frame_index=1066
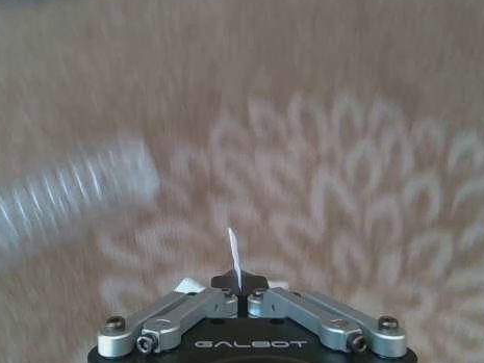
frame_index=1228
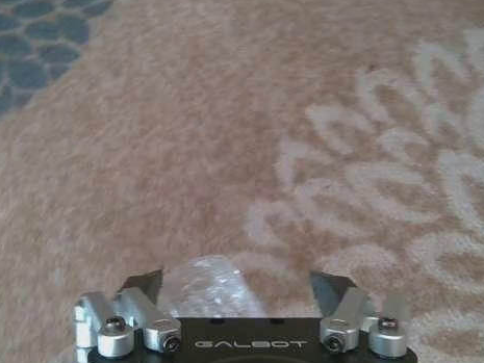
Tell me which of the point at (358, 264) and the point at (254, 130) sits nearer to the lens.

point at (358, 264)

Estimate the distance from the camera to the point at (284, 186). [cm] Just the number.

29.3

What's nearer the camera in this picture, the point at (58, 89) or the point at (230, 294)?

point at (230, 294)

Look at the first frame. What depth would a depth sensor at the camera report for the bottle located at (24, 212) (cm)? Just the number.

33.5

